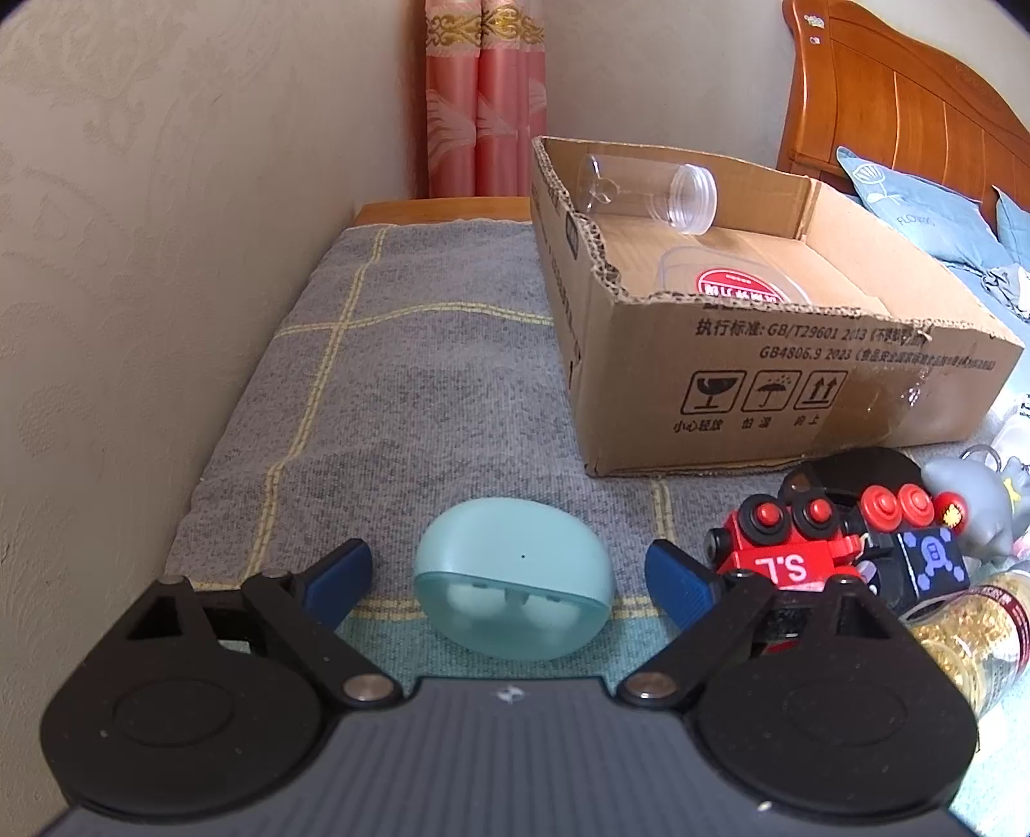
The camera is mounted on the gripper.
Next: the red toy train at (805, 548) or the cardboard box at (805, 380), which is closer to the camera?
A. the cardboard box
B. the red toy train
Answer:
B. the red toy train
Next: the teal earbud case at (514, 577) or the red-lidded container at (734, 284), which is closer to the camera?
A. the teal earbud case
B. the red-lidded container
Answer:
A. the teal earbud case
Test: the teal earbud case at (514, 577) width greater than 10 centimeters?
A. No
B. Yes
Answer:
A. No
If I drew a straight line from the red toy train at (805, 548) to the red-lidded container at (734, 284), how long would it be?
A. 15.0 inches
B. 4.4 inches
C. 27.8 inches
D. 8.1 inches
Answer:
B. 4.4 inches
